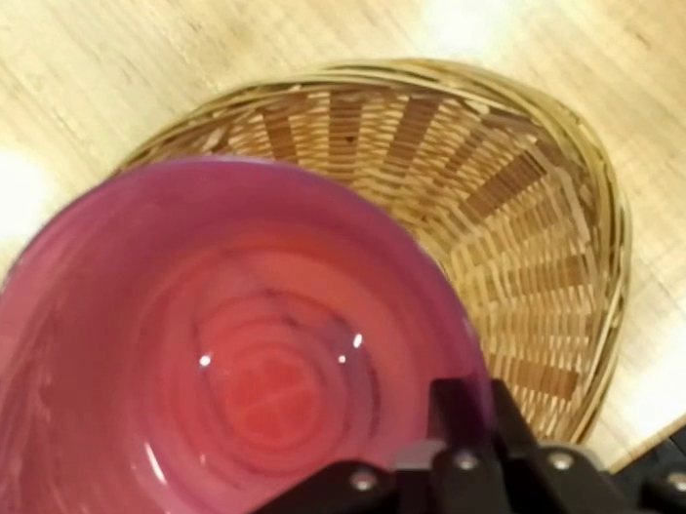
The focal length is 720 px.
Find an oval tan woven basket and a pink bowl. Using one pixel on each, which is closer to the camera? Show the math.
Oval tan woven basket: at (444, 139), depth ≈ 21.8 cm
Pink bowl: at (227, 330), depth ≈ 19.0 cm
Compare the depths: 19.0 < 21.8
Answer: pink bowl
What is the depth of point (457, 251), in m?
0.26
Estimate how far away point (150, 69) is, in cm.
27.1
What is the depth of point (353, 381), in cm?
19.2
